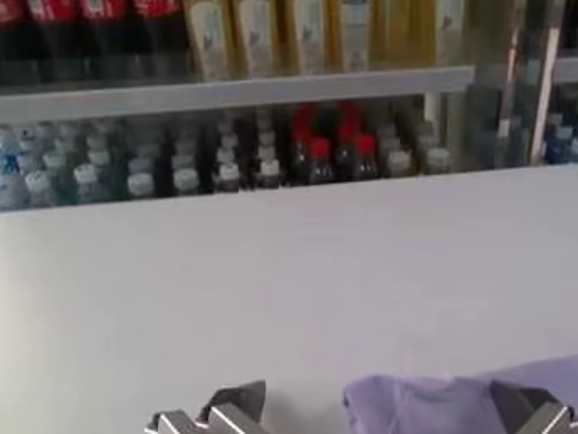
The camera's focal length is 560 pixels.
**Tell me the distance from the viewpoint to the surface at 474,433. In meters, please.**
0.225 meters.

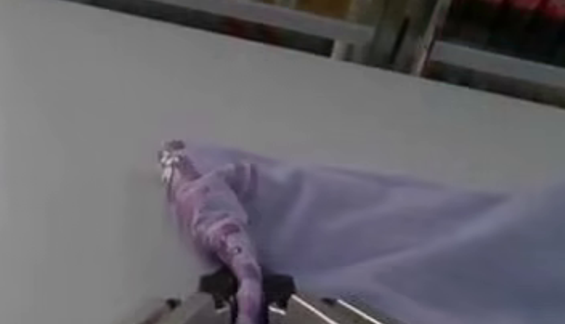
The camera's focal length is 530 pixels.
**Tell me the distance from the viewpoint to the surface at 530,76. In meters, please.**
1.192 meters.

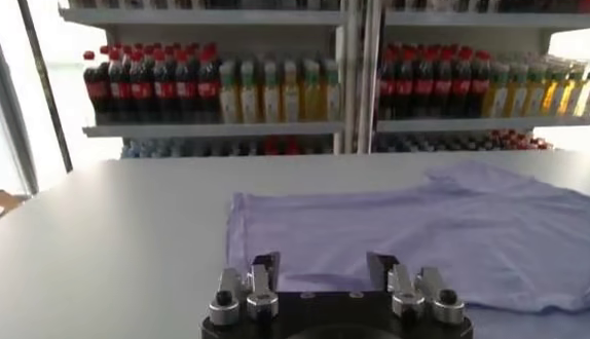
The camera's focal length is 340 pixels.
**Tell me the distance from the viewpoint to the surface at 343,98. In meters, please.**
1.190 meters.

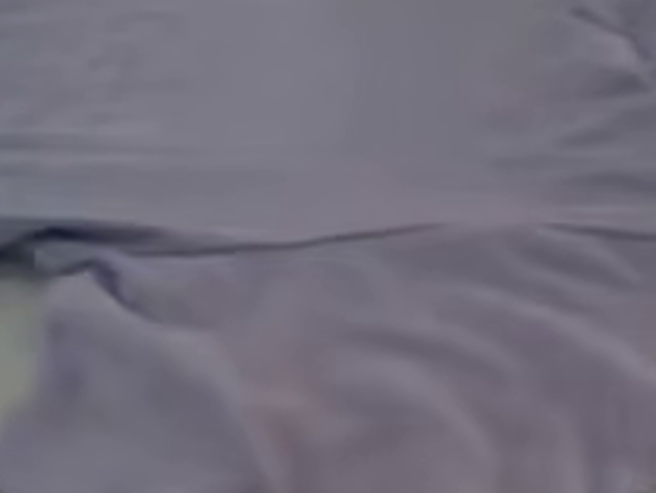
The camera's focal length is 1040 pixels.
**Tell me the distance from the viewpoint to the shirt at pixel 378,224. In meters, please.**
0.332 meters.

